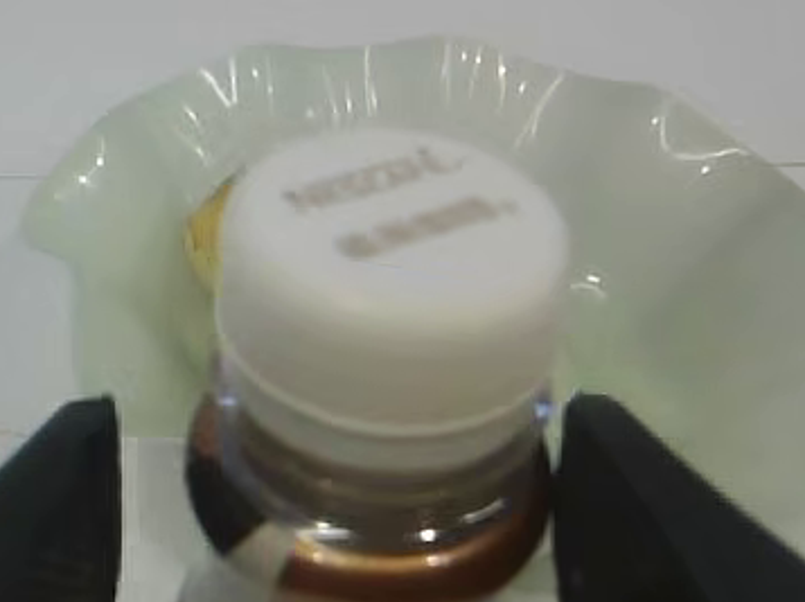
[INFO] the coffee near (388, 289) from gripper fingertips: 3.8 centimeters
